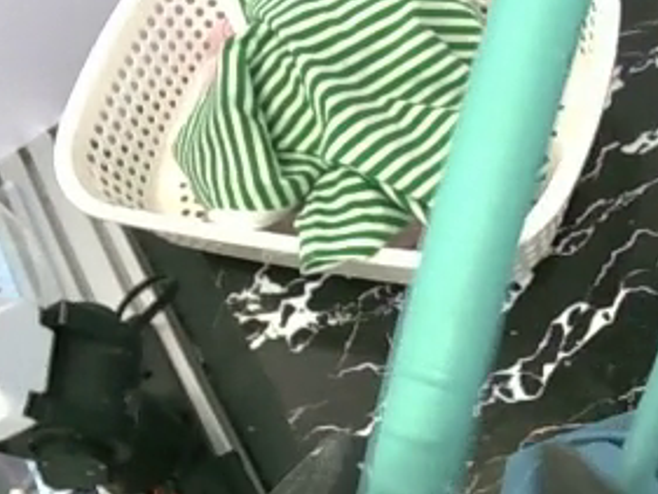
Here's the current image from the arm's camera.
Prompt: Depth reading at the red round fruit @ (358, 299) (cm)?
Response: not found

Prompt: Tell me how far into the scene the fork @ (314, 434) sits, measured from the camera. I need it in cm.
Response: not in the image

Prompt: Which is nearest the camera out of pixel (33, 364) and the white basket @ (158, 47)?
Response: pixel (33, 364)

Prompt: Give the 3D distance separating pixel (350, 90) and pixel (565, 422). I need it in cm.
Response: 22.6

